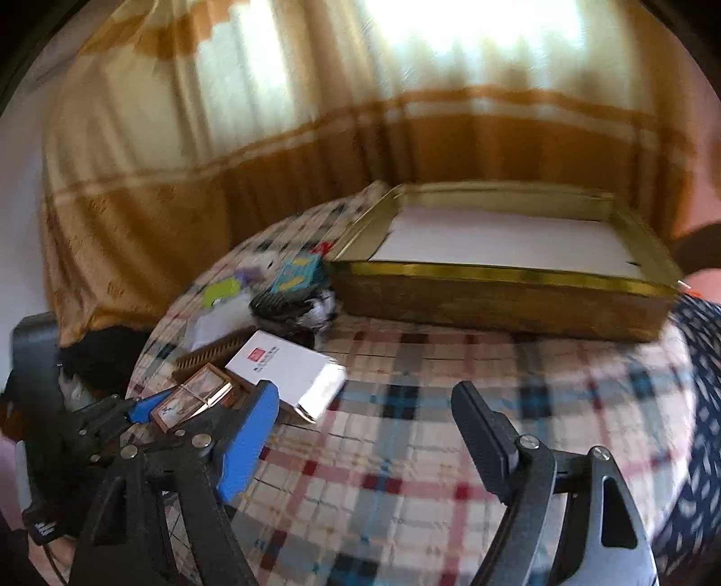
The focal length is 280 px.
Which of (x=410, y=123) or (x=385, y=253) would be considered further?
(x=410, y=123)

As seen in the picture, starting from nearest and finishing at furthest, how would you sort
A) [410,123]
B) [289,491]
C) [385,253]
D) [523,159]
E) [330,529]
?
1. [330,529]
2. [289,491]
3. [385,253]
4. [523,159]
5. [410,123]

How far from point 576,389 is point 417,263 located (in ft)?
0.438

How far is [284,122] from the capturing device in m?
0.749

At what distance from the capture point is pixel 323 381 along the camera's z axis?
0.530 ft

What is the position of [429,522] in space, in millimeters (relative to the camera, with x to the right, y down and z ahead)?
(31, 99, 99)

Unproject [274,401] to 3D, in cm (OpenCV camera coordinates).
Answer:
(-3.5, 3.5, 10.0)

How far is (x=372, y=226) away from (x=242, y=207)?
1.147 meters

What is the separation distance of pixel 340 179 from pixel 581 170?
0.643 m

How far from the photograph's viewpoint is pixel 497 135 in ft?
1.433

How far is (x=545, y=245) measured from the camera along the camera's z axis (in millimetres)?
235

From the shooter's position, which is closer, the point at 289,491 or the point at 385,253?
the point at 289,491

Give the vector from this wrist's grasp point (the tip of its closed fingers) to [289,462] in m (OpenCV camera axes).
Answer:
(-0.045, 0.052, 0.012)

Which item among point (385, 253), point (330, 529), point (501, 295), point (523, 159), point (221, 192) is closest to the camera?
point (330, 529)

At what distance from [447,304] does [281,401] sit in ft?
0.415

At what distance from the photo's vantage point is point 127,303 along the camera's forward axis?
30.56 inches

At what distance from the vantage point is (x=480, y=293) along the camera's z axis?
0.169m

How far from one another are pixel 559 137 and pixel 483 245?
380 mm

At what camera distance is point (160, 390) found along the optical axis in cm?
19.8

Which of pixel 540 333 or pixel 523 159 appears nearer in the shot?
pixel 540 333

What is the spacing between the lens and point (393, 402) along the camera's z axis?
0.536 ft

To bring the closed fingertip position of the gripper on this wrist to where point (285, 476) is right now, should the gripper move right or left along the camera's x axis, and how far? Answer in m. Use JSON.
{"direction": "left", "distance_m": 0.046}

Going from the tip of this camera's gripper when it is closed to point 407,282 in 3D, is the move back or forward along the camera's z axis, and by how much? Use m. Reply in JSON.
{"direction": "forward", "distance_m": 0.060}

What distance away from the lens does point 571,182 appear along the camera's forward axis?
0.401m

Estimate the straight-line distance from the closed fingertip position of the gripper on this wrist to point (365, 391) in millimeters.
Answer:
49

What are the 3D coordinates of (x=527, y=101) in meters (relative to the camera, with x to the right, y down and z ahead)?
(0.331, -0.422, 0.363)

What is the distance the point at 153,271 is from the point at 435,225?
1077 mm
